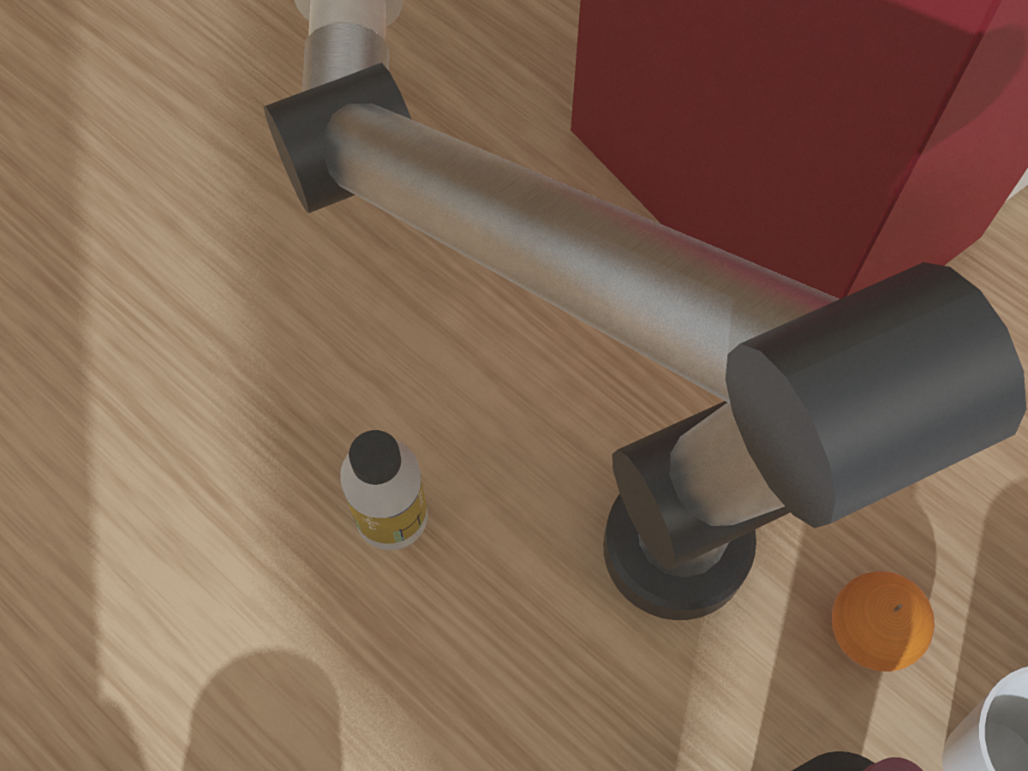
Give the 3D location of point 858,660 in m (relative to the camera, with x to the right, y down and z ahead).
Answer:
(0.214, 0.170, 0.756)

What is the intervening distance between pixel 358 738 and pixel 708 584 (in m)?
0.240

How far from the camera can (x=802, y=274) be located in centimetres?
79.3

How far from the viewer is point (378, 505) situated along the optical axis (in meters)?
0.739

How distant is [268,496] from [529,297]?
0.774 ft

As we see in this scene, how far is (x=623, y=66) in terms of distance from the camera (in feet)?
2.716

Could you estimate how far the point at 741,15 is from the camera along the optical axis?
0.683 m

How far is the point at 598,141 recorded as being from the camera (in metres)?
0.927

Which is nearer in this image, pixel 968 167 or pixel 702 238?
pixel 968 167

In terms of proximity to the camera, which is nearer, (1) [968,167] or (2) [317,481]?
(1) [968,167]

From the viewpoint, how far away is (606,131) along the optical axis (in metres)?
0.906

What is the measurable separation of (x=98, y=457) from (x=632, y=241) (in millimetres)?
470

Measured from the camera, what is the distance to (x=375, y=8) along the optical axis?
0.819 meters

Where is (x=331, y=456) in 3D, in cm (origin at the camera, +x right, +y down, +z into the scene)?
(-12.6, 4.9, 84.3)

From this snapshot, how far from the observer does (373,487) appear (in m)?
0.729

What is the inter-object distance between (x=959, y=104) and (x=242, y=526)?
514 millimetres

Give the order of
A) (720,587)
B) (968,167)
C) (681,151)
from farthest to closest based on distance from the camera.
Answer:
(681,151), (720,587), (968,167)

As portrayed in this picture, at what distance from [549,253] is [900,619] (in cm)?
34.3

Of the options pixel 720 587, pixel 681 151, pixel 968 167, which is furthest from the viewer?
pixel 681 151

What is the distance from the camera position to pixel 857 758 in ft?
2.018

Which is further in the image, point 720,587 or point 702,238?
point 702,238

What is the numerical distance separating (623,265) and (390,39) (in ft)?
1.756

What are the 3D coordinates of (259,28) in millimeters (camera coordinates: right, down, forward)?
(-208, -292, 997)
